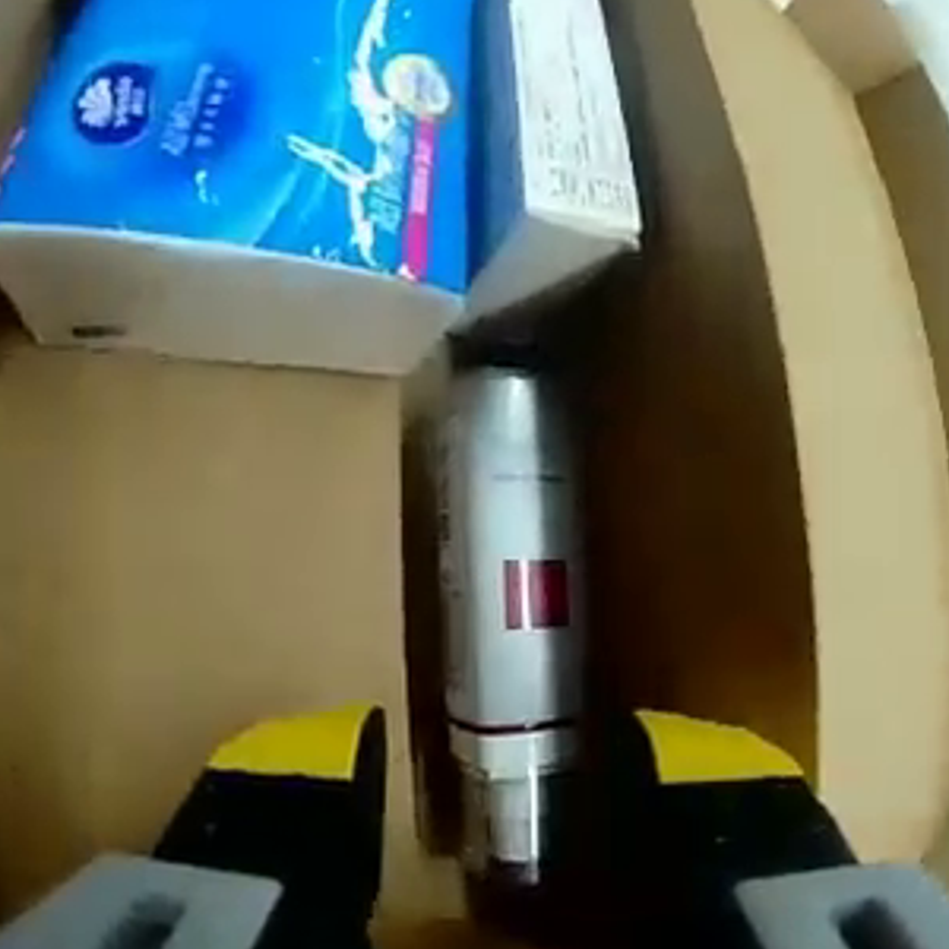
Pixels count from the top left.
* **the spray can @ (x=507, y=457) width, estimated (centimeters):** 3.0
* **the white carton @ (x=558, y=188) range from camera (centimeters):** 13.0
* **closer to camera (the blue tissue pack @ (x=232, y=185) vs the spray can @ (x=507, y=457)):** blue tissue pack
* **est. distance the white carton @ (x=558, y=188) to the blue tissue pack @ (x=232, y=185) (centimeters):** 6.4
